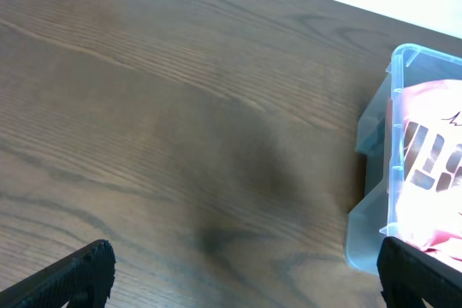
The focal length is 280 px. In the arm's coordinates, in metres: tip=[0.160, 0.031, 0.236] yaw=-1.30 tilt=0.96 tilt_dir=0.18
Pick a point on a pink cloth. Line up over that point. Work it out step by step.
Pink cloth: at (454, 205)
Spot straight below the gripper: (210, 289)
Error right in the picture ~ 0.201 m
Error up in the picture ~ 0.061 m
Picture right, in the arm's axes = (cos(yaw), sin(yaw)) = (cos(-1.30), sin(-1.30)) = (0.267, -0.964)
Picture up, in the arm's axes = (-sin(yaw), cos(yaw)) = (0.964, 0.267)
Move = error right * picture right + error up * picture up = 0.201 * (0.267, -0.964) + 0.061 * (0.964, 0.267) = (0.112, -0.177) m
Goal = tip + move = (0.160, 0.031) + (0.112, -0.177) = (0.272, -0.146) m
Length of the move = sqrt(0.112**2 + (-0.177)**2) = 0.209 m
Lined up already (within 0.02 m)? 0.209 >= 0.02, so no
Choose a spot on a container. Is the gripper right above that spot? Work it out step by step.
Container: at (420, 64)
Spot straight below the gripper: (210, 289)
Error right in the picture ~ 0.265 m
Error up in the picture ~ 0.273 m
Picture right, in the arm's axes = (cos(yaw), sin(yaw)) = (cos(-1.30), sin(-1.30)) = (0.267, -0.964)
Picture up, in the arm's axes = (-sin(yaw), cos(yaw)) = (0.964, 0.267)
Move = error right * picture right + error up * picture up = 0.265 * (0.267, -0.964) + 0.273 * (0.964, 0.267) = (0.334, -0.183) m
Goal = tip + move = (0.160, 0.031) + (0.334, -0.183) = (0.494, -0.152) m
Length of the move = sqrt(0.334**2 + (-0.183)**2) = 0.381 m
Lined up (within 0.02 m)? 0.381 >= 0.02, so no
